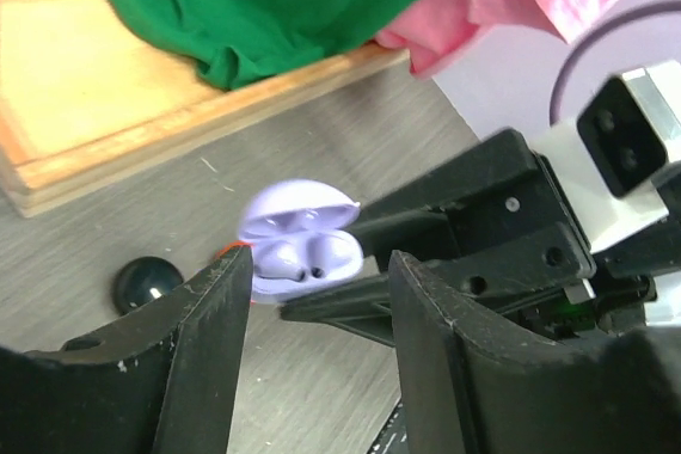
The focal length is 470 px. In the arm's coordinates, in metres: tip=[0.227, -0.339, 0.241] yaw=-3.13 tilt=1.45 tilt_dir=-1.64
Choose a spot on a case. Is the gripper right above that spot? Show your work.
Case: at (294, 222)
Where the gripper would land: (281, 281)
Gap right in the image ≈ 0.000 m
Gap up in the image ≈ 0.020 m
Image right, in the arm's axes = (cos(yaw), sin(yaw)) = (cos(-3.13), sin(-3.13)) = (-1.000, -0.012)
Image up, in the arm's axes = (-sin(yaw), cos(yaw)) = (0.012, -1.000)
Move = gap right × image right + gap up × image up = 0.000 × (-1.000, -0.012) + 0.020 × (0.012, -1.000) = (0.000, -0.020) m
Target = tip + move = (0.227, -0.339) + (0.000, -0.020) = (0.227, -0.359) m
Length of the move = √(0.000² + (-0.020)²) = 0.02000 m
Lined up (within 0.02 m)? 0.02000 ≥ 0.02, so no
